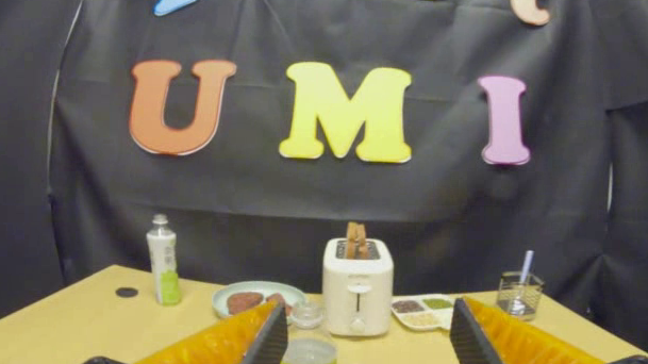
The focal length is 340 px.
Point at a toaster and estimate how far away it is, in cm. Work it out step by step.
Pixel: (358, 278)
Edge pixels: (322, 287), (392, 287)
Size in the image = 392 − 322 = 70 px
True size ≈ 11.8 cm
Distance = focal length × true size ÷ size in the image = 340 × 11.8 ÷ 70 = 57.3 cm
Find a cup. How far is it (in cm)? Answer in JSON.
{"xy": [518, 294], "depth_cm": 61.1}
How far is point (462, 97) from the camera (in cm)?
94.9
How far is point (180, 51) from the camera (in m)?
0.82
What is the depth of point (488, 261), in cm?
92.3
